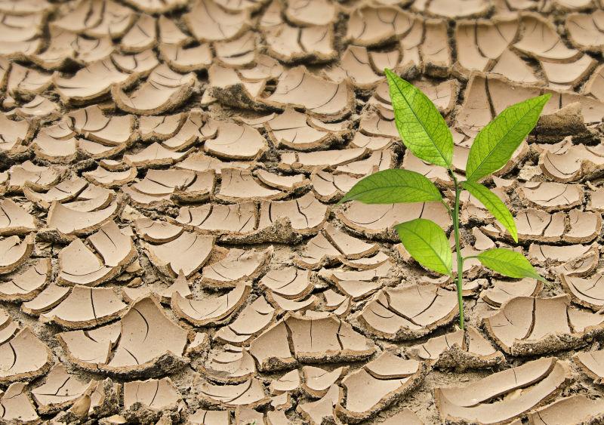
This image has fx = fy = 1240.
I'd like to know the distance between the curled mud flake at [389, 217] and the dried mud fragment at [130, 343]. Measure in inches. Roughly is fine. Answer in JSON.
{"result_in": 7}

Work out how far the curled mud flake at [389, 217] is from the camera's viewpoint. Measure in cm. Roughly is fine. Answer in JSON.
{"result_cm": 78}

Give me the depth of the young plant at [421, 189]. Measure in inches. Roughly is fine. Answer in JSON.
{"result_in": 27}

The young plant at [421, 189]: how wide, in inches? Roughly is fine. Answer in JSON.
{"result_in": 4}

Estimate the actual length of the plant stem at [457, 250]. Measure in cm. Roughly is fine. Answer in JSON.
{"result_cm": 9}

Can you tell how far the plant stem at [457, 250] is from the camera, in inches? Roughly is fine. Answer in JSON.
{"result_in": 27}

